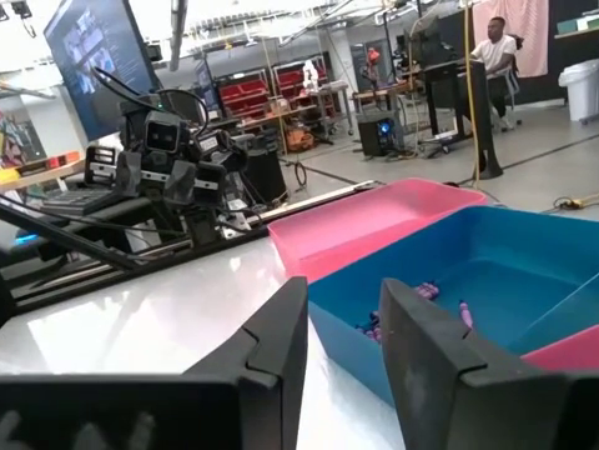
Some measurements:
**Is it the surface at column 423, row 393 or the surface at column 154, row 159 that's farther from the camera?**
surface at column 154, row 159

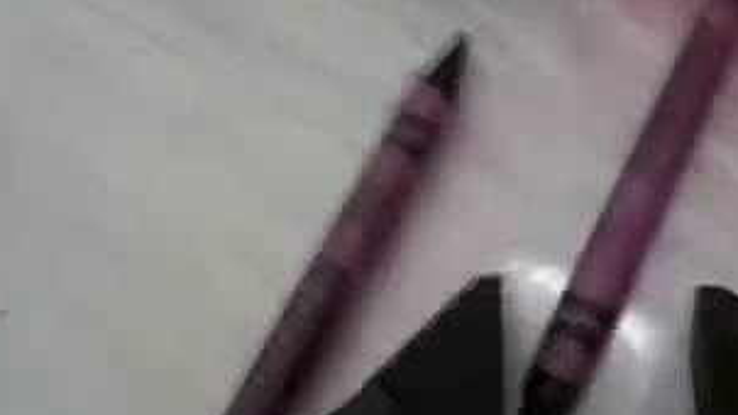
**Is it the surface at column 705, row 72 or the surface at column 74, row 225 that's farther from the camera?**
surface at column 74, row 225

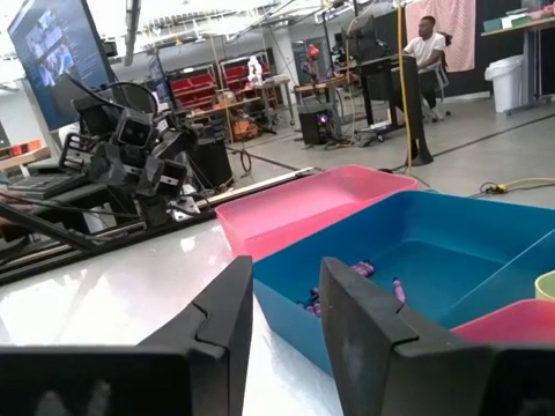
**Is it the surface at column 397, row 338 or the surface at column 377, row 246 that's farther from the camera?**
surface at column 377, row 246

